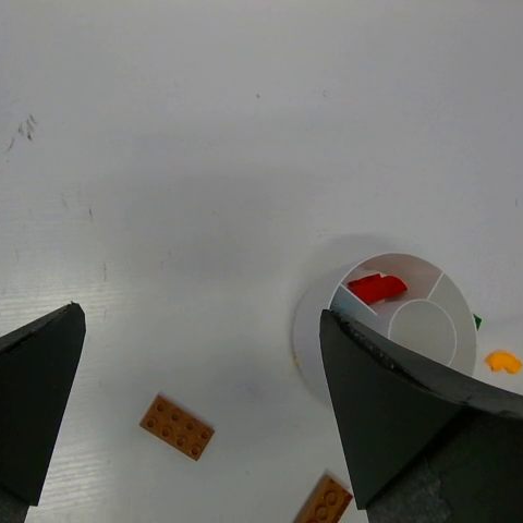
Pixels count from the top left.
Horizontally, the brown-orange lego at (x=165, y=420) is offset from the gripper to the left.
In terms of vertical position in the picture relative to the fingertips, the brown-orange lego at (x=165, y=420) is further down.
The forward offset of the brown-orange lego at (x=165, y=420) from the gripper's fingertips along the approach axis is 0.06 meters.
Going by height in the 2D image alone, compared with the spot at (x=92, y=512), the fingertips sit higher.
